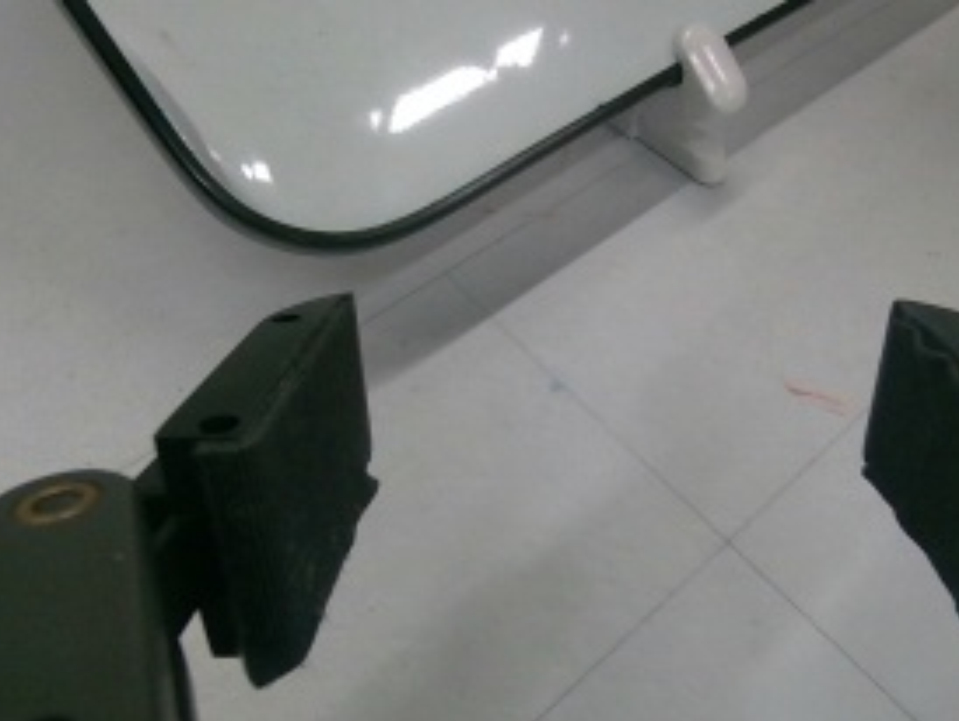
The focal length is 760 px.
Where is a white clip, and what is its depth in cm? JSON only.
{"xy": [673, 124], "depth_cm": 19.6}
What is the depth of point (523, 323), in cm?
17.8
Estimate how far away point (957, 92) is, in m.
0.231
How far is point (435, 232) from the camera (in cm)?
19.3
